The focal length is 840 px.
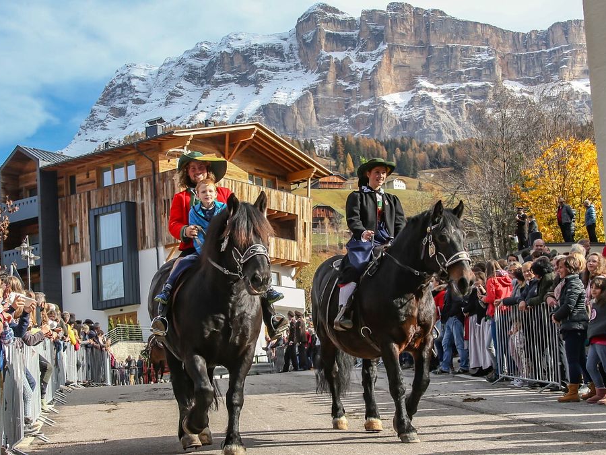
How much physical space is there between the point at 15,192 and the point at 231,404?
54582 mm

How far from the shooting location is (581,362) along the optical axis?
12408 mm

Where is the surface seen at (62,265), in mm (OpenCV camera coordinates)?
(-15531, 2487, 55454)

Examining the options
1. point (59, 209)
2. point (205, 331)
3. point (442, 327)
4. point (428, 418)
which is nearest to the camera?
point (205, 331)

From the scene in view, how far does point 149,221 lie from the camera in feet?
166

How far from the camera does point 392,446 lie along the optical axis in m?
8.00

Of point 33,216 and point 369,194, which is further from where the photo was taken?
point 33,216

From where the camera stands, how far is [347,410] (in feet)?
39.4

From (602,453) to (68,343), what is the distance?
15989 millimetres

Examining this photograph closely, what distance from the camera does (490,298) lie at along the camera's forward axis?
52.1ft

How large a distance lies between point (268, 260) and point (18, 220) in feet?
172

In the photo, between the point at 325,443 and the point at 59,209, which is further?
the point at 59,209

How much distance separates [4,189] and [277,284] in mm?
20433

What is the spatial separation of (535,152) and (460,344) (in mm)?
35908

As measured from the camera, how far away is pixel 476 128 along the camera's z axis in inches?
2091

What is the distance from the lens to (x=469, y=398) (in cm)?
1246

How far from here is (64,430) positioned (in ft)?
38.0

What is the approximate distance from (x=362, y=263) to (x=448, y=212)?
134 centimetres

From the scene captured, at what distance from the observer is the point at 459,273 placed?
27.3ft

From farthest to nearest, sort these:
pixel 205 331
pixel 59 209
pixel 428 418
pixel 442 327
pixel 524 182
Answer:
pixel 59 209, pixel 524 182, pixel 442 327, pixel 428 418, pixel 205 331

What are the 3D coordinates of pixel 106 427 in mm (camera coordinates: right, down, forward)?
(-2652, 2688, 11518)

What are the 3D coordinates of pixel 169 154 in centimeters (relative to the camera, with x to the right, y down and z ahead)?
(-770, -420, 4914)
